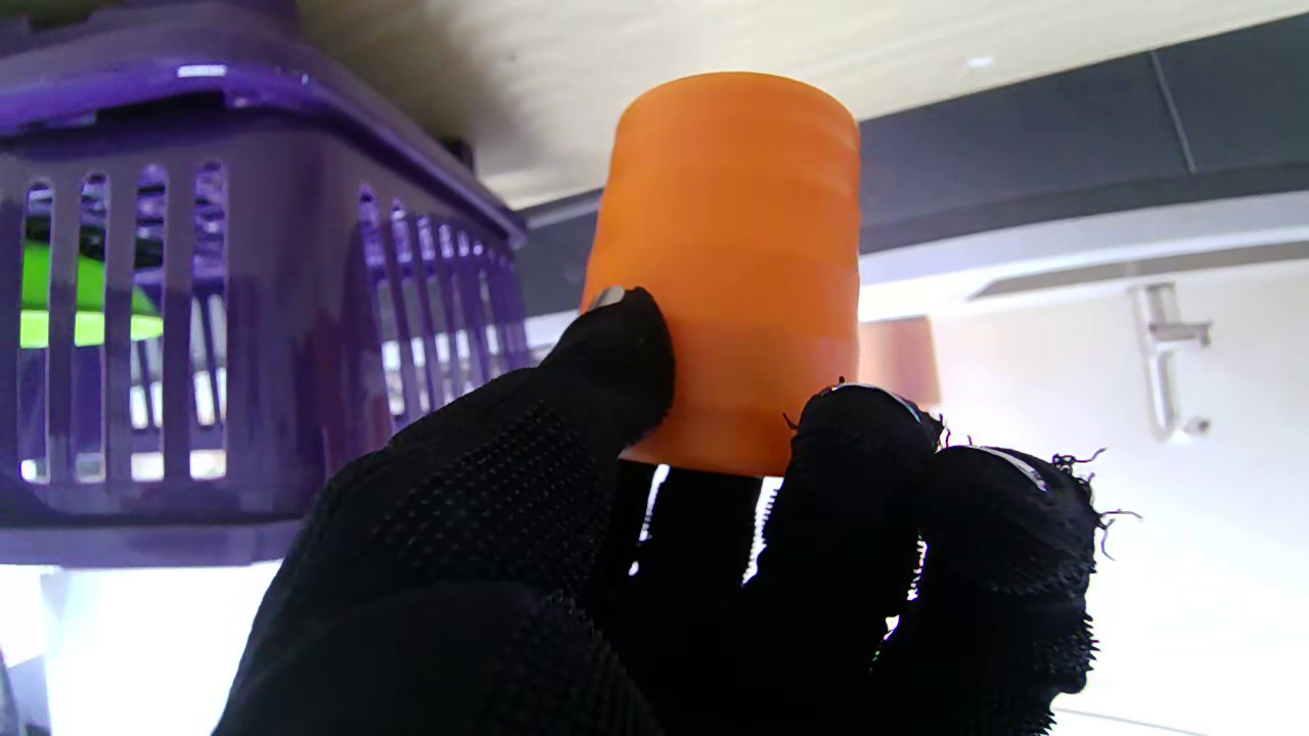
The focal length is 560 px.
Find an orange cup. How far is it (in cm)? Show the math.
Location: (729, 205)
Opposite edges: (716, 471), (726, 73)
Size in the image = sqrt((726 - 716)^2 + (471 - 73)^2) = 398 px
Actual size ≈ 8.8 cm
Distance = focal length * actual size / size in the image = 560 * 8.8 / 398 = 12.4 cm
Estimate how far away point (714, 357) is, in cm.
11.8
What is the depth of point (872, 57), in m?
0.313
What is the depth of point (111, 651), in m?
0.830
